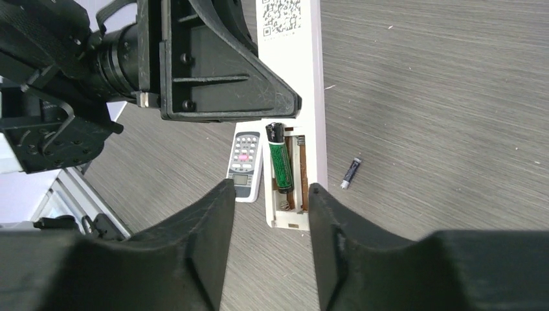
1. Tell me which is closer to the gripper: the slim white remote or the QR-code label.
Nearer: the QR-code label
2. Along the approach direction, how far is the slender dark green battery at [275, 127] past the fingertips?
Looks like 3.4 centimeters.
